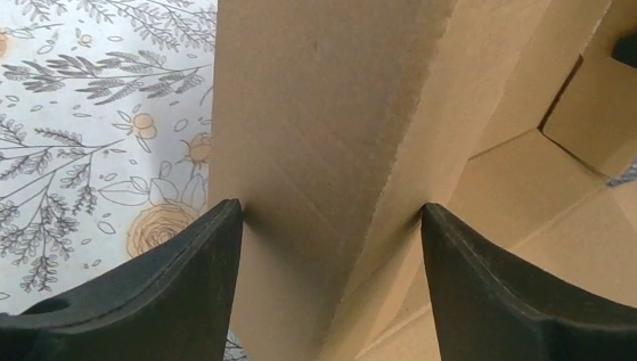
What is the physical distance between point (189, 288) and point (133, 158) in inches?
7.82

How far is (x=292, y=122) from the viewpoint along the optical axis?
0.123 metres

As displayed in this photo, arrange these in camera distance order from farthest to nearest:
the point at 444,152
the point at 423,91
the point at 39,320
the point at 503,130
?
the point at 503,130 > the point at 444,152 > the point at 423,91 > the point at 39,320

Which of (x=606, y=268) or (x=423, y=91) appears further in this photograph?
(x=606, y=268)

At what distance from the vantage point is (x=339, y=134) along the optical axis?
111mm

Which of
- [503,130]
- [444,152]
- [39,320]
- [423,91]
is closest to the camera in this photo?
[39,320]

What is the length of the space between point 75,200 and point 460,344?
0.225 metres

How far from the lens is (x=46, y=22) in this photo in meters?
0.300

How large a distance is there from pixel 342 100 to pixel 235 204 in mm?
55

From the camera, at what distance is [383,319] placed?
0.657ft

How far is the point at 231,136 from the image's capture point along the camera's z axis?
14.9 centimetres

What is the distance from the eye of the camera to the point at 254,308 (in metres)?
0.190

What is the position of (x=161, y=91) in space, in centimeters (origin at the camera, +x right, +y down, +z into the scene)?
(-9.5, -5.4, 29.7)

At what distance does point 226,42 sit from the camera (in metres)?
0.131

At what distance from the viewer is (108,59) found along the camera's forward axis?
11.76 inches

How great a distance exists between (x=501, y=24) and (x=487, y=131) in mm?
198

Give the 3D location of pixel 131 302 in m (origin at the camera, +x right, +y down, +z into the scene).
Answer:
(-0.029, 0.019, 0.079)

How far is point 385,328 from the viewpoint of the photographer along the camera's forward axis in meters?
0.215

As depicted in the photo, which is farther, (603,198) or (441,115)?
(603,198)

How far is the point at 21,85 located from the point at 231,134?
200 millimetres

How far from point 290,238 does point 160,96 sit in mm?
185

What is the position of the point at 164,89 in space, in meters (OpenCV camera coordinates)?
(-0.093, -0.055, 0.298)
